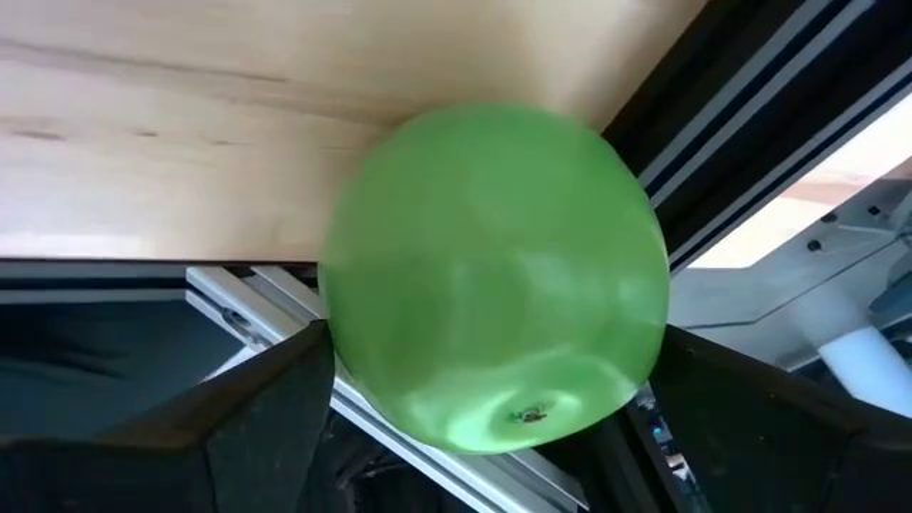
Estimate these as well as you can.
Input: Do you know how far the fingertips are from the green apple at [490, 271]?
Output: 3.6 centimeters.
